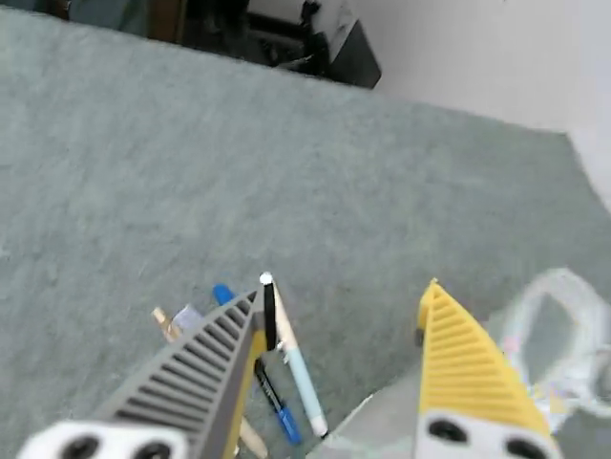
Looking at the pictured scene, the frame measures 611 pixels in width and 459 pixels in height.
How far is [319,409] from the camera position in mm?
352

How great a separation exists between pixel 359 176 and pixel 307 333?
0.688ft

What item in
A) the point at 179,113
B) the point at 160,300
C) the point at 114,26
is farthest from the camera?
the point at 114,26

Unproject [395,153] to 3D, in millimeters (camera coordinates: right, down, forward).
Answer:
(130, -91, 561)

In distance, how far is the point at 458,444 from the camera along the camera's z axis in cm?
8.0

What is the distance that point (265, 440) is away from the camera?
0.33 metres

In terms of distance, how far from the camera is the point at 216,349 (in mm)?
102

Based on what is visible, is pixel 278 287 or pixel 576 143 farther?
pixel 576 143

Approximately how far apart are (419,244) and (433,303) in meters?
0.38

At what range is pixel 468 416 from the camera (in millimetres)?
86

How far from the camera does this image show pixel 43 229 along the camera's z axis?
350mm

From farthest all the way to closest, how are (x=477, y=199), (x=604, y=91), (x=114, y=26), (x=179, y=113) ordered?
(x=114, y=26) → (x=604, y=91) → (x=477, y=199) → (x=179, y=113)

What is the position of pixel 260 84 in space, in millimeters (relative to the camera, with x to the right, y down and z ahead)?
(-43, -171, 534)

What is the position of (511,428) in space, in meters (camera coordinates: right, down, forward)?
(0.039, 0.037, 0.078)

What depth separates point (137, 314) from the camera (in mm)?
342

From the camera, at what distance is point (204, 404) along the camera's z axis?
8.6 cm

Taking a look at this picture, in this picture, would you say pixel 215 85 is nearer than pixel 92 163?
No

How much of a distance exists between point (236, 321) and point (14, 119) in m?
0.38

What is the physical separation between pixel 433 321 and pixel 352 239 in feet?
1.12

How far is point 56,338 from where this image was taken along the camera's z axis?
0.31m

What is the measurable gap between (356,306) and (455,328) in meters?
0.31

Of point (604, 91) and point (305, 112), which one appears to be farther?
point (604, 91)

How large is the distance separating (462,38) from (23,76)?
960mm
